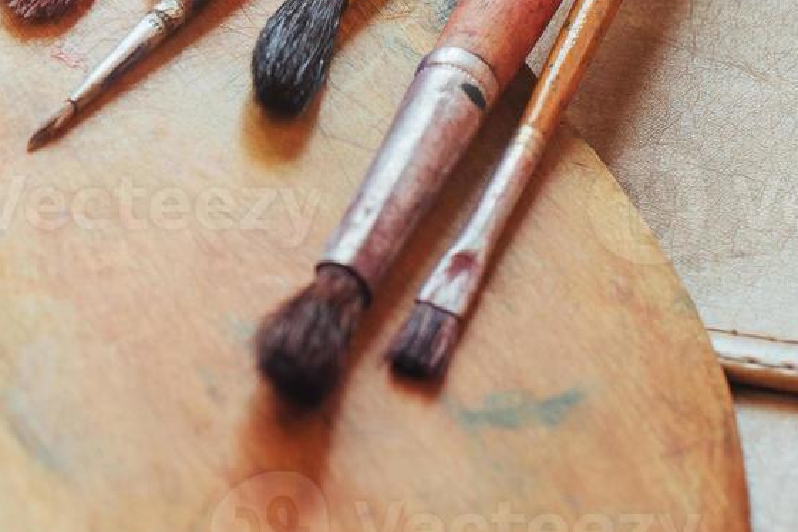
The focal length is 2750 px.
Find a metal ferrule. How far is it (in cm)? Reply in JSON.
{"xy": [414, 161], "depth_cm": 32.0}
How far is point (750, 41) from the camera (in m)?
0.366
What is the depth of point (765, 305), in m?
0.333
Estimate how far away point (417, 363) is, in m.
0.309
